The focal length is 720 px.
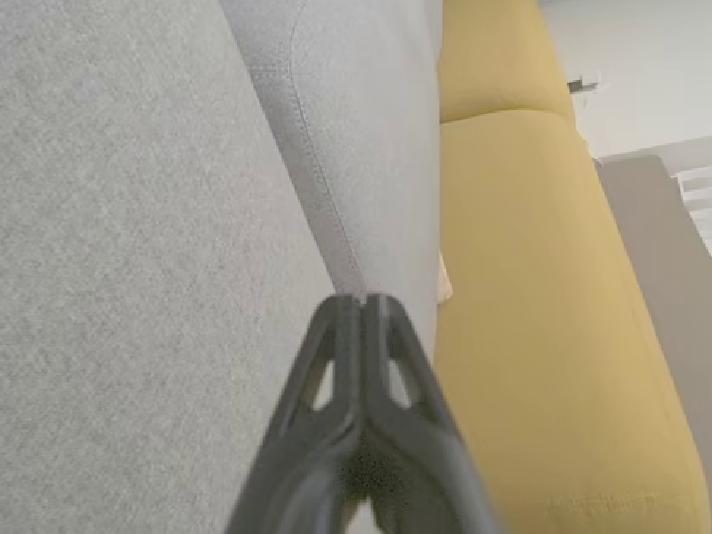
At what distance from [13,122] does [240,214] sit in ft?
0.477

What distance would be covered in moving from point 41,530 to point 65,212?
0.291 feet

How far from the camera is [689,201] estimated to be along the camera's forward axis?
201.1cm

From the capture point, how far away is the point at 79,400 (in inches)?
8.06

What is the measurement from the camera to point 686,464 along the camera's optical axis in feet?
2.966

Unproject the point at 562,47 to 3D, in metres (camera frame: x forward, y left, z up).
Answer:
(2.821, -0.820, 0.874)

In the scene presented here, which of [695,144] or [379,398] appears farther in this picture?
[695,144]

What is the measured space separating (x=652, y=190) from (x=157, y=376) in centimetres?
186.0

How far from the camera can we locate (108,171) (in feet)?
0.778

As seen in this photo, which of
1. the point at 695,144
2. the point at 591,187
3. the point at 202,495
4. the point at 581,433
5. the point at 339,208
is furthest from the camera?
the point at 695,144

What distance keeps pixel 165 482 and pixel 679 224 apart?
5.677 ft

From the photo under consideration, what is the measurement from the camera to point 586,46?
2.744m

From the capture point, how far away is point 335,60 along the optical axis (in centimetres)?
72.0

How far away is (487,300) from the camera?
117.8cm

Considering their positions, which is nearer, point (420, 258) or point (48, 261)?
point (48, 261)

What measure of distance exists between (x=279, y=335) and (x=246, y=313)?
38 mm

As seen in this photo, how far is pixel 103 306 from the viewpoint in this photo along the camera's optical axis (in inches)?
8.71

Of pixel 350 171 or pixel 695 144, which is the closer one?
pixel 350 171

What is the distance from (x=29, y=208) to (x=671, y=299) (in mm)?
1550

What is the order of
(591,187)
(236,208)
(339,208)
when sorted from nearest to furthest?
(236,208)
(339,208)
(591,187)

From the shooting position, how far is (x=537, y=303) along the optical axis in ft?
3.752

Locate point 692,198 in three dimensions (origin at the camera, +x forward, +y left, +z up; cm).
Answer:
(200.9, -95.2, 19.5)

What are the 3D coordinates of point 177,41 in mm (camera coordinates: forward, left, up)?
(313, 79, 100)
